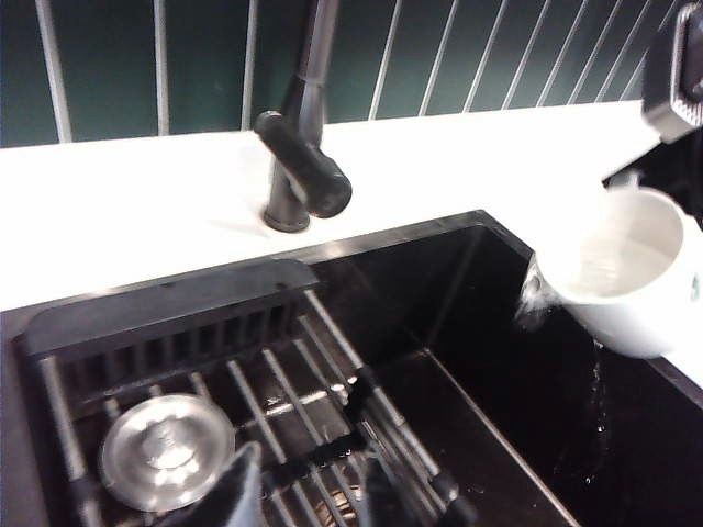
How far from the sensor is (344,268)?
18.66 inches

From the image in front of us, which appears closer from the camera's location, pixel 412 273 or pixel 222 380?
pixel 222 380

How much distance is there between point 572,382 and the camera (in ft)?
1.67

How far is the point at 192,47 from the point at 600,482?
0.56 meters

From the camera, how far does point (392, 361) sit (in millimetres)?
642

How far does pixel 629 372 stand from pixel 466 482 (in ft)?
0.68

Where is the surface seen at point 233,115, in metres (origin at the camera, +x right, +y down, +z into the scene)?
(-0.120, -0.141, 0.472)

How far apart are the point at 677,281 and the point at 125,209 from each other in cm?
42.8

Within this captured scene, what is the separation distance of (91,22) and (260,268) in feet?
0.71

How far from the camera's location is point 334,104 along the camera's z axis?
532 mm

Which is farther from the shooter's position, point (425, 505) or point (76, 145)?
point (76, 145)

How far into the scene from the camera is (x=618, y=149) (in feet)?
2.77

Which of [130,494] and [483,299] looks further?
[483,299]

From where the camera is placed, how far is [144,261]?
0.41m

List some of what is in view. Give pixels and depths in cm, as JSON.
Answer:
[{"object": "black basin", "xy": [494, 363], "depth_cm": 58.8}, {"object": "mug", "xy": [621, 276], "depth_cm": 32.9}, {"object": "black drain rack", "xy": [199, 351], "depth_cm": 40.2}, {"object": "round metal strainer", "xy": [166, 450], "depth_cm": 34.2}]

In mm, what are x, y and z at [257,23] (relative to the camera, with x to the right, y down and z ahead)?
(-88, -206, 428)

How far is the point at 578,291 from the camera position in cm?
33.4

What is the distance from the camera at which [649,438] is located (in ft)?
1.49
